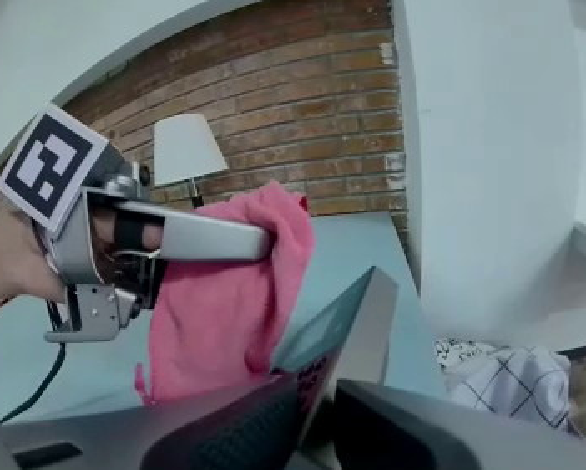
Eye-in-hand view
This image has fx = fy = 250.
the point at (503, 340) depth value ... 21.1 inches
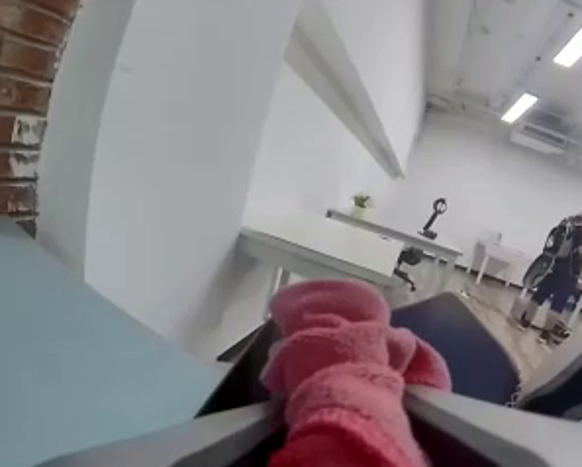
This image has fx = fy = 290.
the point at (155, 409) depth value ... 7.4 inches
